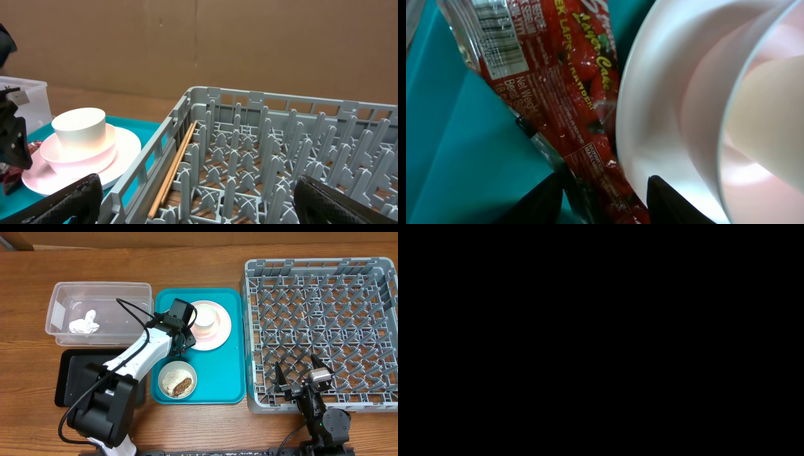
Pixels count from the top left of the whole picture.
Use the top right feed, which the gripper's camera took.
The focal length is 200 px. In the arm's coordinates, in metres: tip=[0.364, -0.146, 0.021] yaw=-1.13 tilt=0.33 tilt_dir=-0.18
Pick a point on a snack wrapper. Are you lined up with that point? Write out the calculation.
Snack wrapper: pixel (583, 118)
Spot straight below the gripper: (603, 184)
Gap right in the picture ~ -0.009 m
Gap up in the picture ~ 0.031 m
Picture right, in the arm's axes = (cos(yaw), sin(yaw)) = (cos(-1.13), sin(-1.13)) = (0.427, -0.904)
Picture up, in the arm's axes = (-sin(yaw), cos(yaw)) = (0.904, 0.427)
Move = gap right * picture right + gap up * picture up = -0.009 * (0.427, -0.904) + 0.031 * (0.904, 0.427) = (0.024, 0.021) m
Goal = tip + move = (0.364, -0.146) + (0.024, 0.021) = (0.388, -0.125) m
Length of the move = sqrt(0.024**2 + 0.021**2) = 0.032 m
Lined up (within 0.02 m)? 0.032 >= 0.02, so no
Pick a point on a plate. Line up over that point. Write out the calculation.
Plate: pixel (655, 143)
Spot straight below the gripper: (603, 184)
Gap right in the picture ~ 0.032 m
Gap up in the picture ~ 0.012 m
Picture right, in the arm's axes = (cos(yaw), sin(yaw)) = (cos(-1.13), sin(-1.13)) = (0.427, -0.904)
Picture up, in the arm's axes = (-sin(yaw), cos(yaw)) = (0.904, 0.427)
Move = gap right * picture right + gap up * picture up = 0.032 * (0.427, -0.904) + 0.012 * (0.904, 0.427) = (0.025, -0.024) m
Goal = tip + move = (0.364, -0.146) + (0.025, -0.024) = (0.389, -0.170) m
Length of the move = sqrt(0.025**2 + (-0.024)**2) = 0.035 m
Lined up before the move (within 0.02 m)? 0.035 >= 0.02, so no
